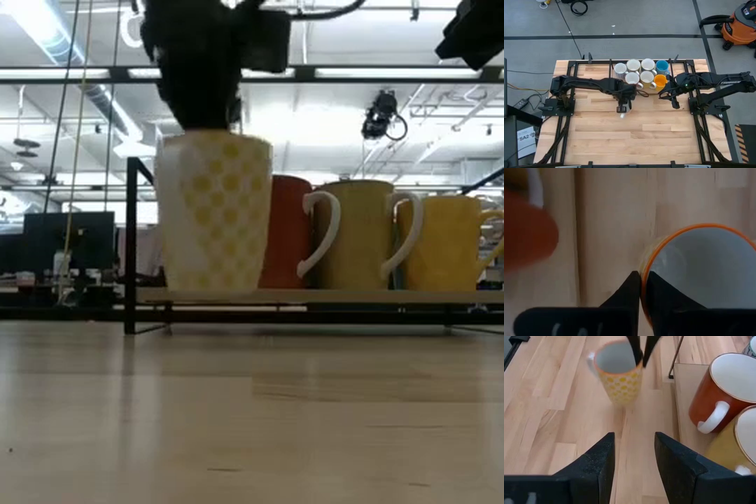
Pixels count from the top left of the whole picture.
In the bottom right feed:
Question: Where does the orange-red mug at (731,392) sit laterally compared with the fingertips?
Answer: Right by 13.9 centimetres.

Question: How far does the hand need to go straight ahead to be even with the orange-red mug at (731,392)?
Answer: 12.9 centimetres.

